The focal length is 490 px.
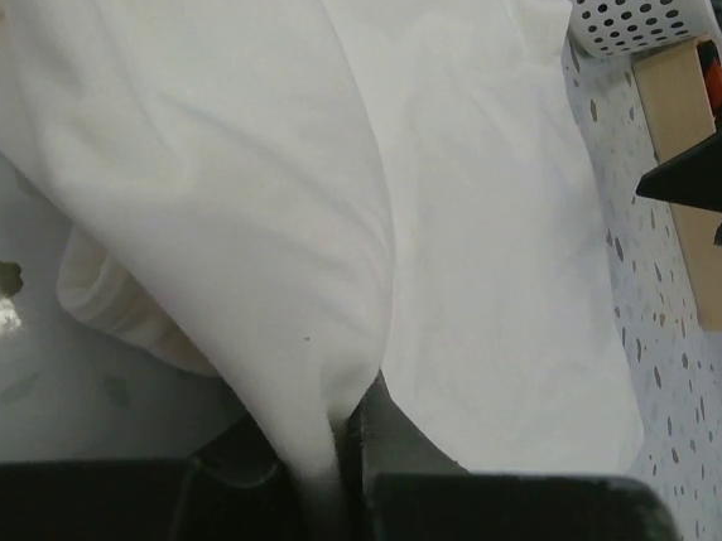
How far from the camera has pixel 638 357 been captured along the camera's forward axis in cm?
38.1

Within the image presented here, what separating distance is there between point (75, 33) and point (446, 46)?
15.0 centimetres

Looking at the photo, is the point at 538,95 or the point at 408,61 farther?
the point at 538,95

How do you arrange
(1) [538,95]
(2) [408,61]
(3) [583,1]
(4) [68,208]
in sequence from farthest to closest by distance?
(3) [583,1]
(1) [538,95]
(2) [408,61]
(4) [68,208]

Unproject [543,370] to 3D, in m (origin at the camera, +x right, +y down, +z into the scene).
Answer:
(0.084, 0.046, 0.225)

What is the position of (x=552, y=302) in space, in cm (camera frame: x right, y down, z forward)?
(9.4, 1.6, 23.9)

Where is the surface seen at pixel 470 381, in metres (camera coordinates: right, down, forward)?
(0.042, 0.043, 0.188)

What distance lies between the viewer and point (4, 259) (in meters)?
0.10

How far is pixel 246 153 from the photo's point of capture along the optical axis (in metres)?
0.13

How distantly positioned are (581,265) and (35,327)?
9.79 inches

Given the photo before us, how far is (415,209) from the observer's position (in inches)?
7.20

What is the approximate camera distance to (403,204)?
0.585 ft

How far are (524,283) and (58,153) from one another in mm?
187

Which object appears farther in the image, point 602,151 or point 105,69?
point 602,151

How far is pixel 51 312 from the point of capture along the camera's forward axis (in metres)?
0.11

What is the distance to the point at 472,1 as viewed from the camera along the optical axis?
0.23m

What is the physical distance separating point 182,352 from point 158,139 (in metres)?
0.05

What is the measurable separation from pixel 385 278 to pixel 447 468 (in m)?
0.09

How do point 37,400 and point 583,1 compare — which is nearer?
point 37,400

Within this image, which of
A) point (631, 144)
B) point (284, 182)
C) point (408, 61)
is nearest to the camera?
point (284, 182)

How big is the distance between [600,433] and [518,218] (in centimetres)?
12.7

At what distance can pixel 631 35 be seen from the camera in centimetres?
34.8

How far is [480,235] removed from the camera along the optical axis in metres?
0.21
